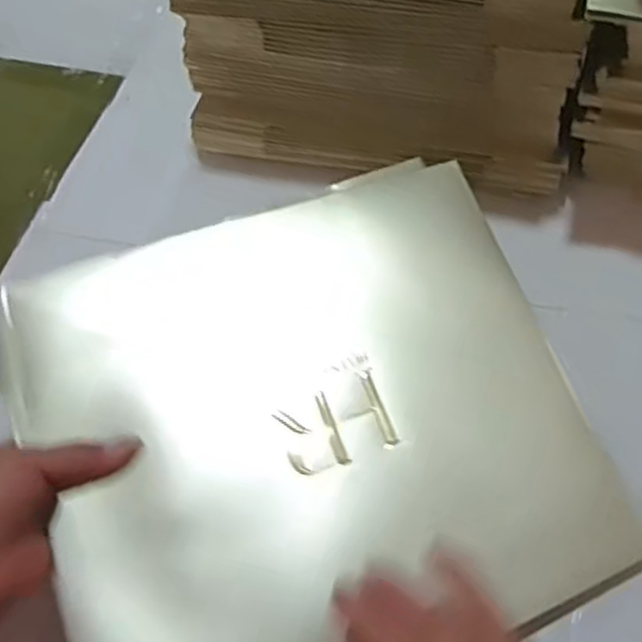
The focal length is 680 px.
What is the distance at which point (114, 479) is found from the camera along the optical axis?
40.9cm

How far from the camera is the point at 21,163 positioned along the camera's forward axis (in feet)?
2.009

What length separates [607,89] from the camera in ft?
1.481

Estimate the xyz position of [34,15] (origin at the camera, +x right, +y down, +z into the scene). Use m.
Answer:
(-0.294, -0.323, 0.752)

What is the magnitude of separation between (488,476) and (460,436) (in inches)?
1.12

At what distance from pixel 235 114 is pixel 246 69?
0.039 metres

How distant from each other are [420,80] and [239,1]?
0.475 ft

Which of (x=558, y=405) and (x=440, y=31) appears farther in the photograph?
(x=440, y=31)

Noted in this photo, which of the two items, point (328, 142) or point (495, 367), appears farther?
point (328, 142)

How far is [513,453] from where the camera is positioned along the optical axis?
40.4 centimetres

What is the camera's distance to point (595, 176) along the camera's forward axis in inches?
20.94

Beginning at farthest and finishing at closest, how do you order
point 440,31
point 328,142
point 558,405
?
point 328,142 > point 440,31 > point 558,405

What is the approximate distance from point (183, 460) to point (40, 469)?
0.233 ft

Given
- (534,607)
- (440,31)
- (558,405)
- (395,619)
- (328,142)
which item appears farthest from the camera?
(328,142)

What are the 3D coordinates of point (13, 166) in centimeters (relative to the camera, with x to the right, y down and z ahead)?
(-24.9, -13.1, 61.0)

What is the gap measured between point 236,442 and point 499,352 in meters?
0.168

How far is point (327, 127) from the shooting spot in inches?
21.37

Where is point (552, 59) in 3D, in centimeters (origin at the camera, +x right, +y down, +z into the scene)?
(17.0, -19.2, 46.8)

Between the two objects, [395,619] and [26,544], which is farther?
[26,544]

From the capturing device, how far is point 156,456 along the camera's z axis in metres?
0.416

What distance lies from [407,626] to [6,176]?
0.489m

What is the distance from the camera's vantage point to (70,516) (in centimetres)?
40.0

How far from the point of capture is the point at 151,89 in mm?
651
